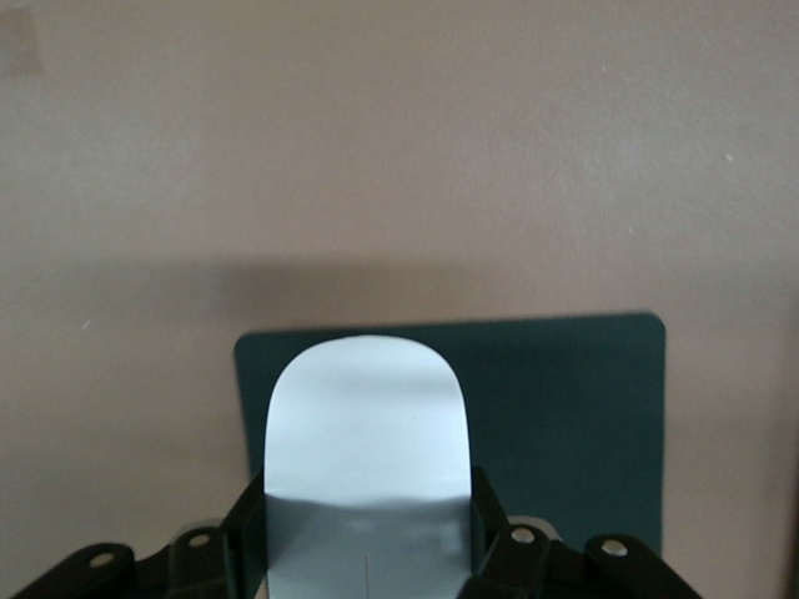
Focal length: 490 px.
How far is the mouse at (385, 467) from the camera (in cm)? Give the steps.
Physical span ≈ 5.8 cm
Endpoints: (264, 467), (470, 467)
Span in pixels = 470 − 264 = 206 px
Distance from the camera = focal length × physical span / span in pixels = 490 × 5.8 / 206 = 13.8 cm
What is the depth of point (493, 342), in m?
0.229
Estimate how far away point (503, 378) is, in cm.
23.2
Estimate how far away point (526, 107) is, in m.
0.210
